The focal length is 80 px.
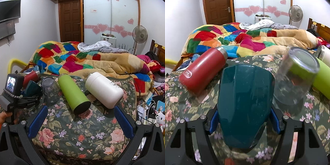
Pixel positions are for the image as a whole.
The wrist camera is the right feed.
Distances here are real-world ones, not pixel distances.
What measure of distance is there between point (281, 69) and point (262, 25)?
2.549 feet

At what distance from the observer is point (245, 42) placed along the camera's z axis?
0.39 m

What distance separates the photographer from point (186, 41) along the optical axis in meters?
0.45

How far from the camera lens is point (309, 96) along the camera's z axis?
12.8cm

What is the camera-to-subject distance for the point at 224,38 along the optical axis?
21.22 inches

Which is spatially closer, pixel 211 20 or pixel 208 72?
pixel 208 72

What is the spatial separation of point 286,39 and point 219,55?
511mm

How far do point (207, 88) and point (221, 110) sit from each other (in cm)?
10.1

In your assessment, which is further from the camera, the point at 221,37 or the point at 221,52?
the point at 221,37

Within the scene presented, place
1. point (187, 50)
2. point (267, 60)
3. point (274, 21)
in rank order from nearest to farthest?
1. point (267, 60)
2. point (187, 50)
3. point (274, 21)

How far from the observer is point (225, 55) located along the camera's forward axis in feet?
0.55

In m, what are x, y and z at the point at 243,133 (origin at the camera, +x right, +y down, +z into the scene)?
(-0.004, 0.053, 0.068)

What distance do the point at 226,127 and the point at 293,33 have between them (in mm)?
690

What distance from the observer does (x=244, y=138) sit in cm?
6.9

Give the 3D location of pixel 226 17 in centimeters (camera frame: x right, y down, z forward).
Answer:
(-60.1, -193.5, 166.2)

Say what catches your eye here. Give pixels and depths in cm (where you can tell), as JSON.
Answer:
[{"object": "floral table cloth", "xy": [181, 108], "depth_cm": 14.3}, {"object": "clear glass", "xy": [296, 78]}, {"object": "dark teal faceted cup", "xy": [244, 101], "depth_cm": 6.9}, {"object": "red bottle", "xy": [202, 71], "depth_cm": 12.7}]

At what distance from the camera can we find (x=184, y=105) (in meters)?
0.15

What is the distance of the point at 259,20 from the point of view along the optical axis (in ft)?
3.96
